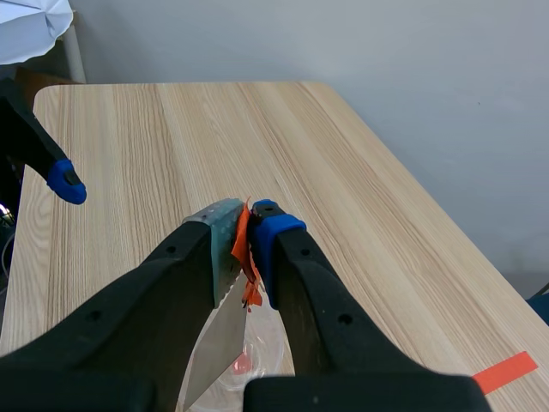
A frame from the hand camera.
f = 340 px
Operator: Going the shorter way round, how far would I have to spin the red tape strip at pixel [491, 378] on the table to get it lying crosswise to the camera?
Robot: 21°
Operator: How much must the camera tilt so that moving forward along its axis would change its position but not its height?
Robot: 45°
